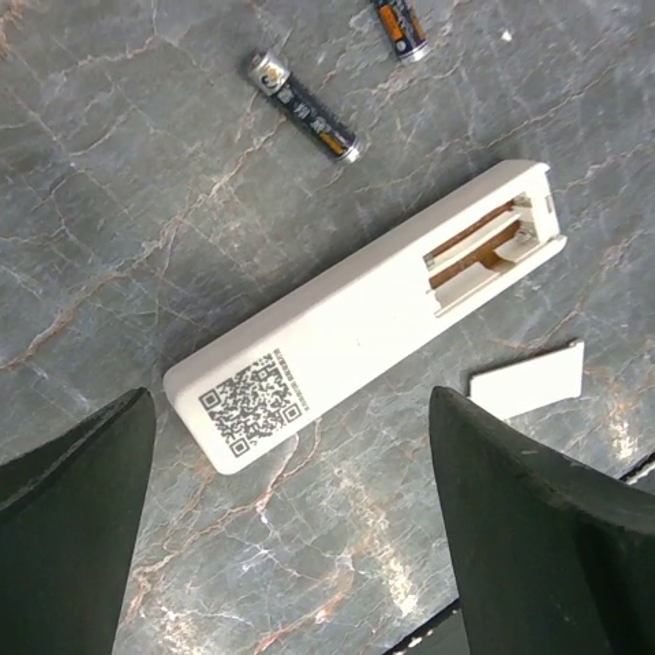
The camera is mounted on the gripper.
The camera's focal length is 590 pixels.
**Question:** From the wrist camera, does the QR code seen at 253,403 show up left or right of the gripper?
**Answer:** left

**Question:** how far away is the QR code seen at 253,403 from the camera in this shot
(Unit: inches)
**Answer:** 7

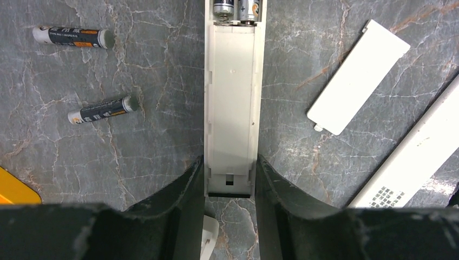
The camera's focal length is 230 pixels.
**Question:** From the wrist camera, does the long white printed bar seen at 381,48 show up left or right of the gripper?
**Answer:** right

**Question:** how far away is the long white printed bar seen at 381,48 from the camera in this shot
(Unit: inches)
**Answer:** 5

